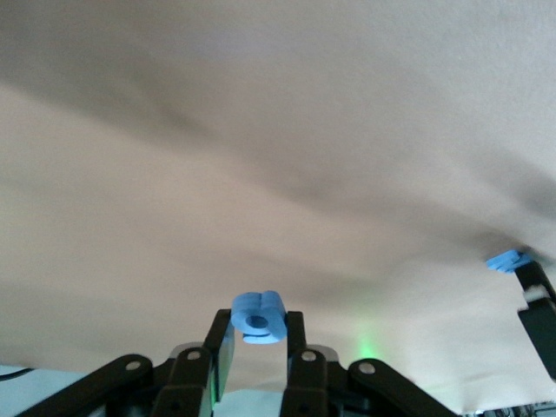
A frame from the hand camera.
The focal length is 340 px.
Compute the depth of the spot at <451, 354> in camera coordinates. Use millimeters.
Answer: about 645 mm
Please determine how far apart the spot at <515, 279> and the point at <259, 315> are. Use millimeters.
Answer: about 397 mm
In this picture, how far from the camera is the point at <259, 315>? Use millimeters.
Answer: about 141 mm
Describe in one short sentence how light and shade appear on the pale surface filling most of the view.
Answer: Soft, blurry grey shadows run across the pale surface.
Camera-to-spot at <173, 16> range? Use millimeters.
Answer: about 162 mm
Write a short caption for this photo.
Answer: Robot gripper holding a blue object
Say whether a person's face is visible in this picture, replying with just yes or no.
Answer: No
